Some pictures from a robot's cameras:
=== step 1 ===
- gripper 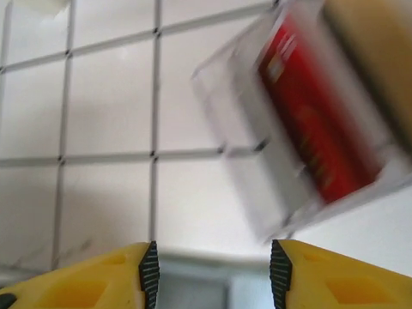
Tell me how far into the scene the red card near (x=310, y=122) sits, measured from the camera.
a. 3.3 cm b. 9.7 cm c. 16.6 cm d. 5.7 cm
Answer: c
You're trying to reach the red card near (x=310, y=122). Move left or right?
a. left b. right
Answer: b
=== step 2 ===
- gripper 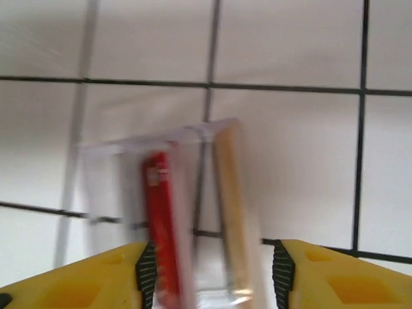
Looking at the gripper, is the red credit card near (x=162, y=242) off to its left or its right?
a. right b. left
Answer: b
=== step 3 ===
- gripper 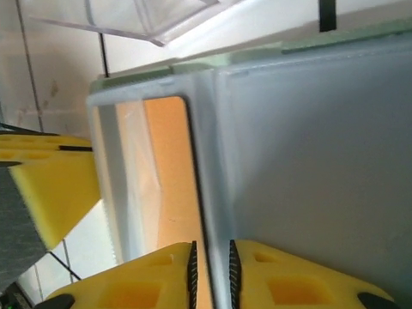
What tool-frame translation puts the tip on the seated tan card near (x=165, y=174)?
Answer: 1.6 cm to the left, 1.1 cm up, 2.5 cm forward
